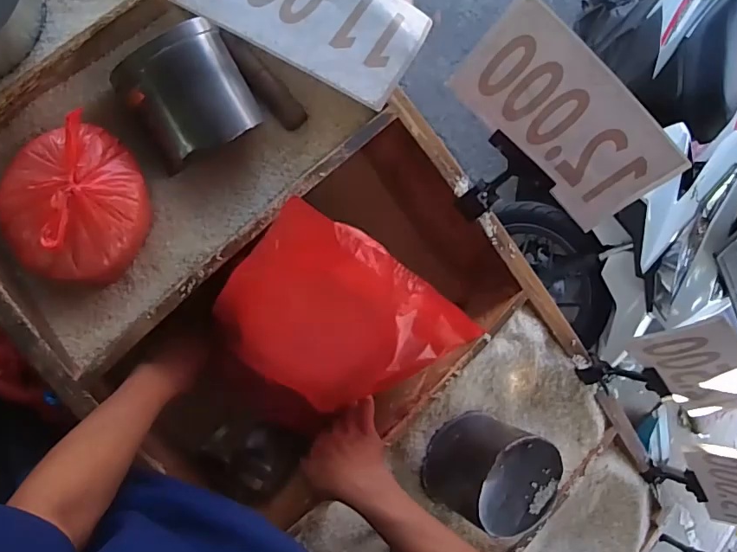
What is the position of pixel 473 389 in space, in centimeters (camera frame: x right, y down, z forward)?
(13.8, 14.9, 68.3)

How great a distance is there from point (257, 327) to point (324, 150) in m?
0.233

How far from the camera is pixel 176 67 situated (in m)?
0.512

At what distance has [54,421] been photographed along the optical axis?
23.15 inches

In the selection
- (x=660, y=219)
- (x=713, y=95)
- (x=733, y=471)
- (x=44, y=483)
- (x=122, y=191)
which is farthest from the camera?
(x=713, y=95)

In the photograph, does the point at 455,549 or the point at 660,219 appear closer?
the point at 455,549

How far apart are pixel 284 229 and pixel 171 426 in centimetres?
44.1

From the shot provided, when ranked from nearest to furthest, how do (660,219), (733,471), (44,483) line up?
(44,483) < (733,471) < (660,219)

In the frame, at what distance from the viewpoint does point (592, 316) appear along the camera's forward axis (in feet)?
4.387

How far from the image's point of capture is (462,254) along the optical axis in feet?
2.394

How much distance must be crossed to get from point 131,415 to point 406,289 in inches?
11.62

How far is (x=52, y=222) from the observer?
467mm

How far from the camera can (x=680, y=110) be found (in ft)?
4.028

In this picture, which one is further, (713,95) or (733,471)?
(713,95)

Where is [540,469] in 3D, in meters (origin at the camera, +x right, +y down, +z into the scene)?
(0.213, 0.239, 0.604)

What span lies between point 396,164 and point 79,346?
456 mm

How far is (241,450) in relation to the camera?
2.464ft

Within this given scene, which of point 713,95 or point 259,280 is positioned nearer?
point 259,280

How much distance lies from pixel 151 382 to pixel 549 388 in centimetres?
52.8

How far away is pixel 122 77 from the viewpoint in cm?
51.6

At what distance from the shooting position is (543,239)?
1404mm

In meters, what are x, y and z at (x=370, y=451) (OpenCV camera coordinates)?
(0.004, 0.192, 0.563)

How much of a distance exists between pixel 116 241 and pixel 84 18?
319 millimetres
